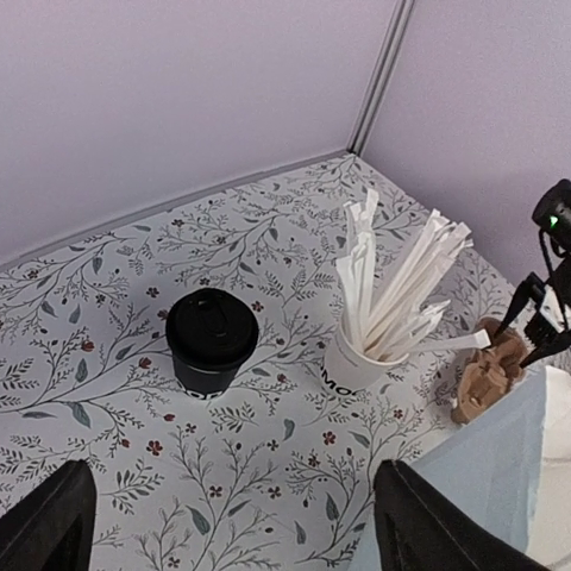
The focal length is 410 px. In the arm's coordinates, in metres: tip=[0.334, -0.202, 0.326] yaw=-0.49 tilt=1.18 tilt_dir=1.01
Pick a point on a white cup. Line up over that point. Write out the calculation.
White cup: at (349, 371)
Spot straight below the gripper: (177, 552)
Gap right in the image ≈ 0.169 m
Gap up in the image ≈ 0.181 m
Image right, in the arm's axes = (cos(yaw), sin(yaw)) = (cos(-0.49), sin(-0.49)) = (0.882, -0.471)
Image up, in the arm's axes = (-sin(yaw), cos(yaw)) = (0.471, 0.882)
Move = gap right × image right + gap up × image up = 0.169 × (0.882, -0.471) + 0.181 × (0.471, 0.882) = (0.234, 0.080) m
New position = tip + move = (0.334, -0.202) + (0.234, 0.080) = (0.568, -0.122) m
Length of the move = √(0.234² + 0.080²) = 0.247 m
Lined up before moving (within 0.02 m)? 0.247 ≥ 0.02, so no
